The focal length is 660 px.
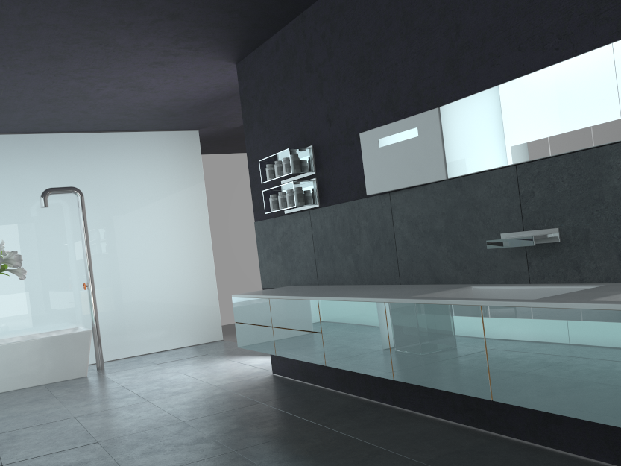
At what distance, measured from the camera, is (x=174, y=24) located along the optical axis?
6.48 m

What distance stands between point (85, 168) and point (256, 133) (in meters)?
4.35

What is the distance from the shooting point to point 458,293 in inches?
179

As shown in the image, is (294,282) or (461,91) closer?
(461,91)

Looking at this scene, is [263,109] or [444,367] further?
[263,109]

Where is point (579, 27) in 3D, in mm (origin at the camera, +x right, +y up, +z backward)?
(1541, 1174, -3801)

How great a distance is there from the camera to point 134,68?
776cm

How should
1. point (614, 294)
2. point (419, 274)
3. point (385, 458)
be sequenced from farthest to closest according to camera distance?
1. point (419, 274)
2. point (385, 458)
3. point (614, 294)

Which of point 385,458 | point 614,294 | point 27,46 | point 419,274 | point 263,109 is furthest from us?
point 263,109

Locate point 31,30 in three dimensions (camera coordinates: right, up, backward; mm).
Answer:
(-2595, 1880, -6198)

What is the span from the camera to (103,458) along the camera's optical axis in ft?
17.3

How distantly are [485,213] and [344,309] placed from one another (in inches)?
49.2

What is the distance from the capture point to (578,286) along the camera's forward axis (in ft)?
12.6

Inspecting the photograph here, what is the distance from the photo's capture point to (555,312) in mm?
3201

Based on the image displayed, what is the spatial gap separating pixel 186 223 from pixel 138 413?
528cm

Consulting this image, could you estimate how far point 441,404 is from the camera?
17.1ft

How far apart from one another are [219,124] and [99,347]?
429cm

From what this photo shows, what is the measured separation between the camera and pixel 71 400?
7.88m

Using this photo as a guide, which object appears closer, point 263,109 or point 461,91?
point 461,91

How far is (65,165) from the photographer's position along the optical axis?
1072cm

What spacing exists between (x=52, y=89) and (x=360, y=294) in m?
5.32

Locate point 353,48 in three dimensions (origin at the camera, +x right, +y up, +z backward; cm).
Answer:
(38, 161, -583)

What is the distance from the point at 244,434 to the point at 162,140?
23.5 feet
